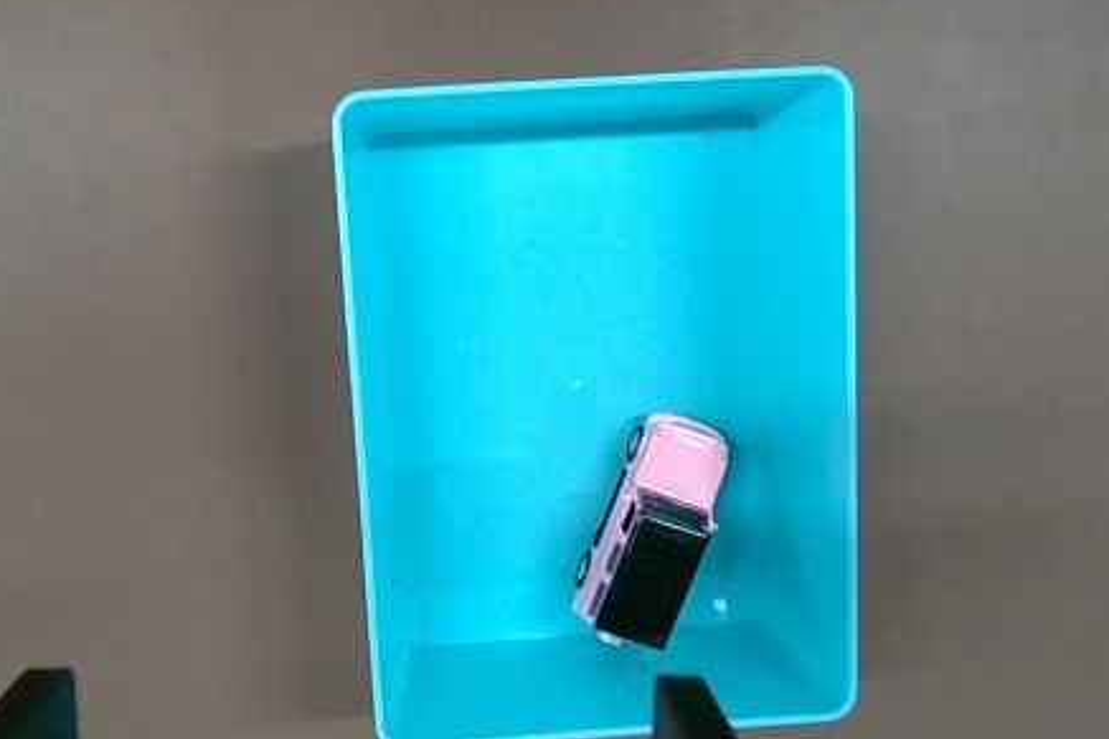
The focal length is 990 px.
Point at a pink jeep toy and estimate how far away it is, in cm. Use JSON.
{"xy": [633, 577], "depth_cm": 51.1}
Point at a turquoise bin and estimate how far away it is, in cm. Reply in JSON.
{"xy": [582, 257], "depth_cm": 54.7}
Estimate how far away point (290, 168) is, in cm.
53.7
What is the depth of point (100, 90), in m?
0.530
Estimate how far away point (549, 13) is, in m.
0.533
